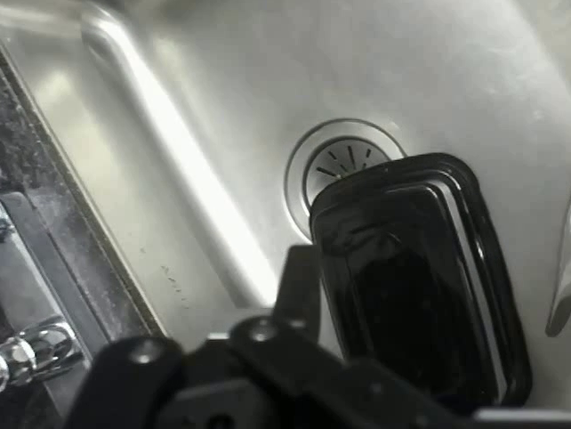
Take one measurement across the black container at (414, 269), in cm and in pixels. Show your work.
Real size ≈ 14.4 cm
Edge pixels: (331, 313), (506, 269)
Size in the image = √((506 − 331)² + (313 − 269)²) = 180 px
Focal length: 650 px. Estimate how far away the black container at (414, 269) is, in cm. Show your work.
Distance from the camera = focal length × real size / size in the image = 650 × 14.4 / 180 = 52.0 cm
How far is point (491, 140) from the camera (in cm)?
51.0
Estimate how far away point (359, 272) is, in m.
0.520
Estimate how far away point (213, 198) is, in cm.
58.5
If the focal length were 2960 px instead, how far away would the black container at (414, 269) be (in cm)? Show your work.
Distance from the camera = focal length × real size / size in the image = 2960 × 14.4 / 180 = 236.8 cm
